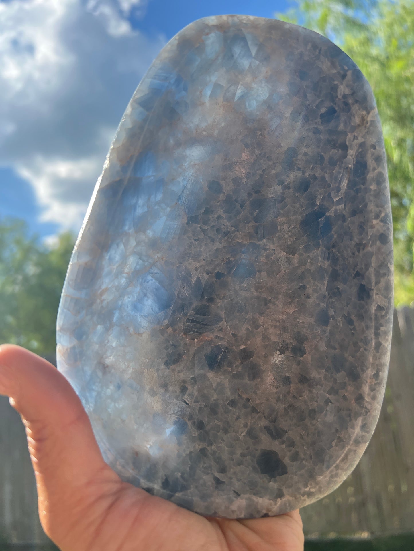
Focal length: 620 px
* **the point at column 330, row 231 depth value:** 0.224 m.
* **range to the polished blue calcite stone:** 0.223 m.
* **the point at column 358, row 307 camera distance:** 0.223 m.
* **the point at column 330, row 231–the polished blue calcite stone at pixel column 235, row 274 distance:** 0.038 m.
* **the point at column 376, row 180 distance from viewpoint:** 0.227 m.
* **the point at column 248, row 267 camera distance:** 0.223 m.
